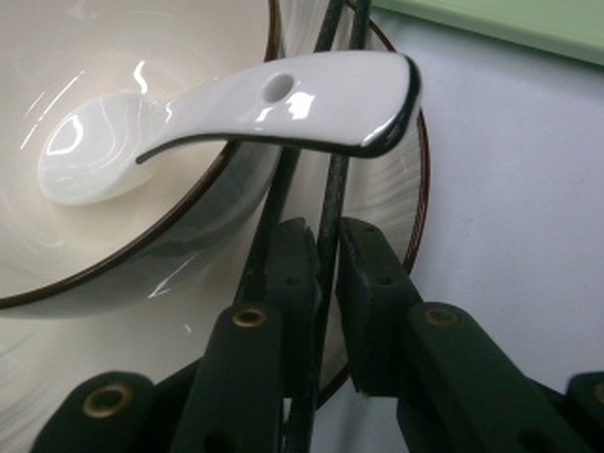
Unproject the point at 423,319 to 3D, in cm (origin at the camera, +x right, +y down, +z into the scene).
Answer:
(2.0, 1.6, 7.0)

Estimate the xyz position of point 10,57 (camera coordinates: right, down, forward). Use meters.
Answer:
(-0.092, -0.053, 0.123)

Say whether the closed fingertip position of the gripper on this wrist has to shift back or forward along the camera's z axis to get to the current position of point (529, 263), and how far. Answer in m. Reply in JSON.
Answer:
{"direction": "forward", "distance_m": 0.021}

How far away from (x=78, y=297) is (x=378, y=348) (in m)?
0.058

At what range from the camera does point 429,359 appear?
6.2cm

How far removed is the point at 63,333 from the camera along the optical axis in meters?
0.138

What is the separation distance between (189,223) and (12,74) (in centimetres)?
9.6

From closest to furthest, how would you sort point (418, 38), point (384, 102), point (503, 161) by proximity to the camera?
point (384, 102), point (503, 161), point (418, 38)

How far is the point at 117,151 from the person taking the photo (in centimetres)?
12.9

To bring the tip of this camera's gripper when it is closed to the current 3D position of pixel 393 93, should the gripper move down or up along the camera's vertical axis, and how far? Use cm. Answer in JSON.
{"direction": "up", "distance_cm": 2.5}

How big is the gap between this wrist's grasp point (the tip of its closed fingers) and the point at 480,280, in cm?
5.7

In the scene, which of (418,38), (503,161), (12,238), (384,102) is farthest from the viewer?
(418,38)

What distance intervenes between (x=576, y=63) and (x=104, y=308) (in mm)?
179

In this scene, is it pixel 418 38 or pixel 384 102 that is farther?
pixel 418 38

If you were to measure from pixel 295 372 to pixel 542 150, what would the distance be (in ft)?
0.403

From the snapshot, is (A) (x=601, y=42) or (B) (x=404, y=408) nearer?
(B) (x=404, y=408)

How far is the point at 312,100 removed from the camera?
0.208 ft

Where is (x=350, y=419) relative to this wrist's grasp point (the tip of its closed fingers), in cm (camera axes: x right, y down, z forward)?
(1.0, 5.2, 1.2)

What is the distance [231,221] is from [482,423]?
0.059m

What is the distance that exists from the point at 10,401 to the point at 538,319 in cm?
16.5

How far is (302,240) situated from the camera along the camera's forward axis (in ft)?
0.305

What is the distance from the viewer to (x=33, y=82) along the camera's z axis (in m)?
0.128

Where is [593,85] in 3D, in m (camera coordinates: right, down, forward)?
(0.105, -0.051, 0.152)

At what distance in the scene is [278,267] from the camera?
0.268 feet

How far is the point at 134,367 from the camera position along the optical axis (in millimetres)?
131

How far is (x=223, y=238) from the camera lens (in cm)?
8.4

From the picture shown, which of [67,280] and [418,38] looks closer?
[67,280]
